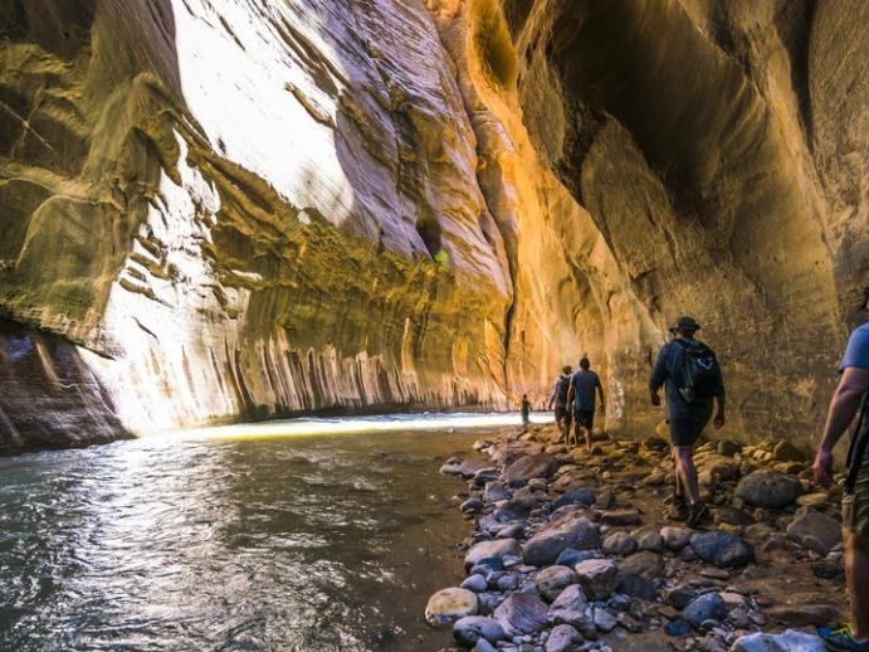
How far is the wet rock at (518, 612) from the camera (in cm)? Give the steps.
Edges: (493, 613), (548, 613)
Real size ≈ 28.6 cm
Size in the image = 548 − 493 = 55 px
Focal length ≈ 480 px
Distance from the camera = focal length × real size / size in the image = 480 × 28.6 / 55 = 249.6 cm
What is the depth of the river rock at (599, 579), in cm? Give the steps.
Edges: (575, 571), (618, 571)
Real size ≈ 24.7 cm
Size in the image = 618 − 575 = 43 px
Distance from the camera = focal length × real size / size in the image = 480 × 24.7 / 43 = 275.7 cm
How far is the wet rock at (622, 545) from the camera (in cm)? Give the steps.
Edges: (602, 543), (637, 543)
Real size ≈ 24.3 cm
Size in the image = 637 − 602 = 35 px
Distance from the camera = focal length × real size / size in the image = 480 × 24.3 / 35 = 333.3 cm
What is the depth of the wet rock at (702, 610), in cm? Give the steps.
Edges: (683, 610), (727, 610)
Real size ≈ 22.0 cm
Size in the image = 727 − 683 = 44 px
Distance from the camera = focal length × real size / size in the image = 480 × 22.0 / 44 = 240.0 cm
